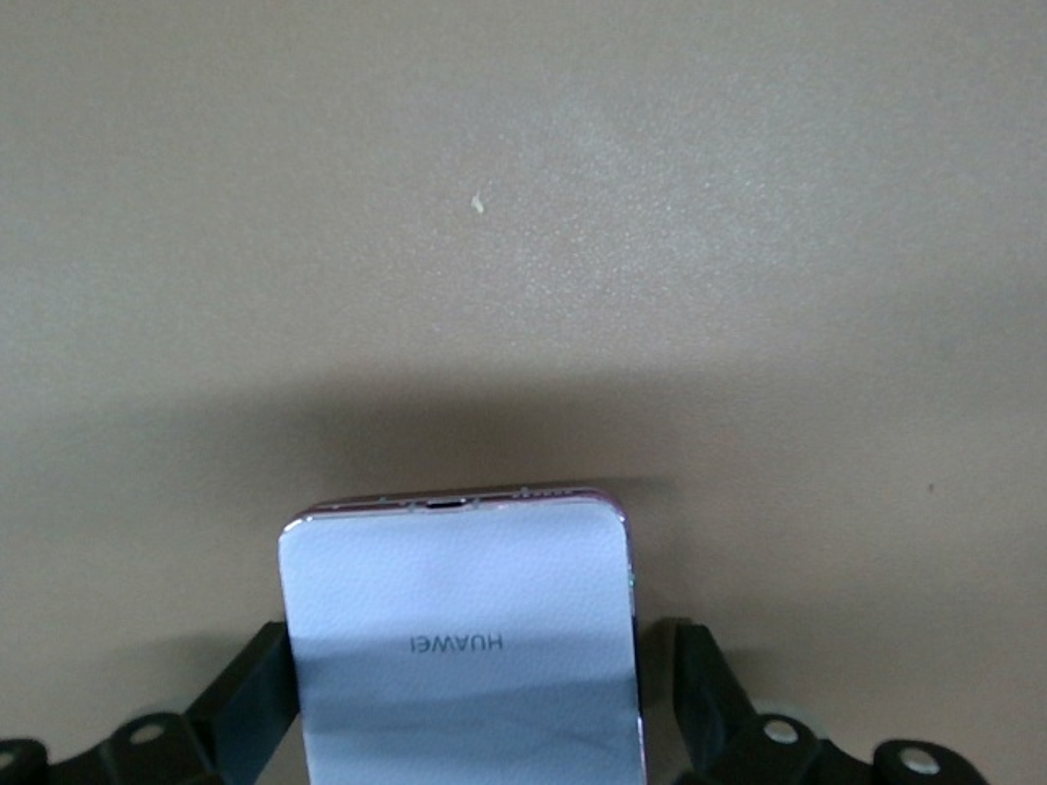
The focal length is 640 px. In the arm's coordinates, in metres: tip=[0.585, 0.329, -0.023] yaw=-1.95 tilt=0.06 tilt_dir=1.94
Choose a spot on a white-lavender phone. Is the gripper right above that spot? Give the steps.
White-lavender phone: pixel (460, 622)
Spot straight below the gripper: (488, 639)
Gap right in the image ≈ -0.001 m
Gap up in the image ≈ 0.022 m
Image right, in the arm's axes = (cos(yaw), sin(yaw)) = (cos(-1.95), sin(-1.95)) = (-0.370, -0.929)
Image up, in the arm's axes = (-sin(yaw), cos(yaw)) = (0.929, -0.370)
Move = gap right × image right + gap up × image up = -0.001 × (-0.370, -0.929) + 0.022 × (0.929, -0.370) = (0.021, -0.007) m
Goal = tip + move = (0.585, 0.329) + (0.021, -0.007) = (0.606, 0.322) m
Distance to move = √(0.021² + (-0.007)²) = 0.022 m
Lined up (within 0.02 m)? 0.022 ≥ 0.02, so no
